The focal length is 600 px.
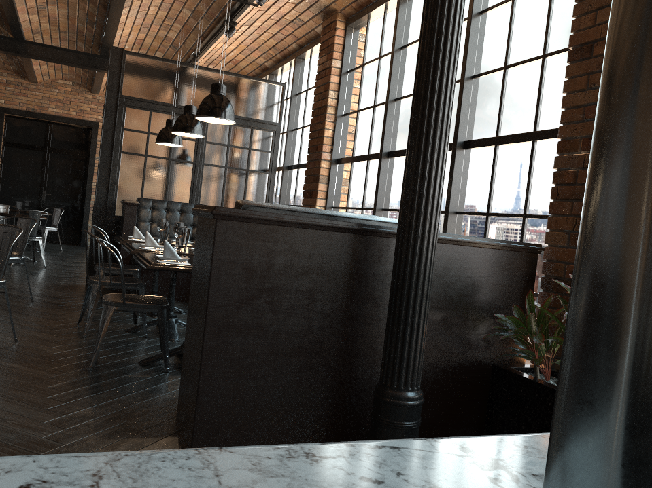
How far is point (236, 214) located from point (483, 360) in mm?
1679

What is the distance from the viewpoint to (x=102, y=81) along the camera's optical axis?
12031 mm

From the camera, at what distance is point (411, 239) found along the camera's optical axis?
2.87 meters

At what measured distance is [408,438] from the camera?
289cm

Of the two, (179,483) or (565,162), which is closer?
(179,483)

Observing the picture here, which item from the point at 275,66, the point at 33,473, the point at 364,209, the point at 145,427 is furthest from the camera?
the point at 275,66

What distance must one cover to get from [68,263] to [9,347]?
6.21 m

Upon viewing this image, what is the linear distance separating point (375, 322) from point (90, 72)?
10516 millimetres

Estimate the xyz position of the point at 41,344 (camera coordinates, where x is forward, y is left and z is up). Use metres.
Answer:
(4.50, 2.12, -0.75)

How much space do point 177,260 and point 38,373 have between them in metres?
1.09

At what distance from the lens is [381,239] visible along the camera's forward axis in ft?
10.3

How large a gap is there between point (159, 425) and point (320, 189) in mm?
4231

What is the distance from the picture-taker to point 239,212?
9.25ft

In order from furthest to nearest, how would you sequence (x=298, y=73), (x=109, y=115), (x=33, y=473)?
(x=298, y=73)
(x=109, y=115)
(x=33, y=473)

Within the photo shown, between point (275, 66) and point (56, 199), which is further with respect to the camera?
point (56, 199)

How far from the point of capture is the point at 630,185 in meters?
0.26

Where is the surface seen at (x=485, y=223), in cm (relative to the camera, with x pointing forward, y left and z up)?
(444, -117, 15)

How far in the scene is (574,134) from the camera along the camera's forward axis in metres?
3.44

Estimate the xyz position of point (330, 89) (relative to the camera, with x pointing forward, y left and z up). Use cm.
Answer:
(693, -5, 178)

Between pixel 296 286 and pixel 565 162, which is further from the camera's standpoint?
pixel 565 162

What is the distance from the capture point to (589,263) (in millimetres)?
275

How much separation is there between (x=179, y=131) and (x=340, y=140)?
229 centimetres

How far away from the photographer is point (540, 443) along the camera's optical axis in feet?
2.32
